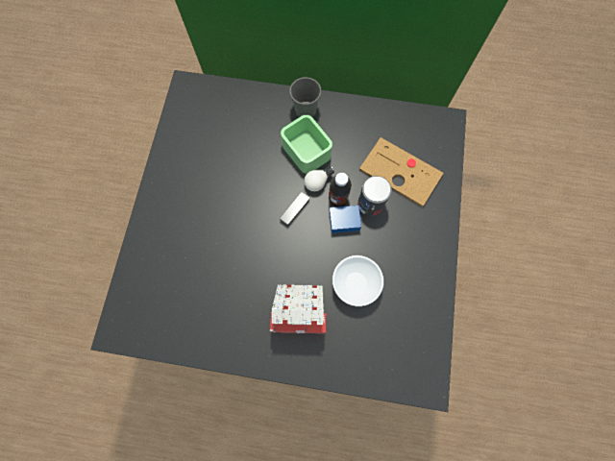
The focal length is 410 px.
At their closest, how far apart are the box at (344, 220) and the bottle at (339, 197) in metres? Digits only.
0.01

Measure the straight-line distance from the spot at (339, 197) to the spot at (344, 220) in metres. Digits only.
0.07

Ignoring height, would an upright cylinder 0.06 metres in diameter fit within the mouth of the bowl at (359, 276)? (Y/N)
Y.

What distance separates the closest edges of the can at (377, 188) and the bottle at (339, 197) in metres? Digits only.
0.03

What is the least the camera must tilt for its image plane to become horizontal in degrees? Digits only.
16

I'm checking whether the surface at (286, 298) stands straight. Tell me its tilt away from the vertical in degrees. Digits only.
31

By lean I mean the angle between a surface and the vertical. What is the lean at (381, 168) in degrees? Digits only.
90

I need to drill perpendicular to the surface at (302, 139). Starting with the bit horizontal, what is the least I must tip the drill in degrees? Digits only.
89

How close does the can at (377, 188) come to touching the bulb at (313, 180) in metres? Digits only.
0.09

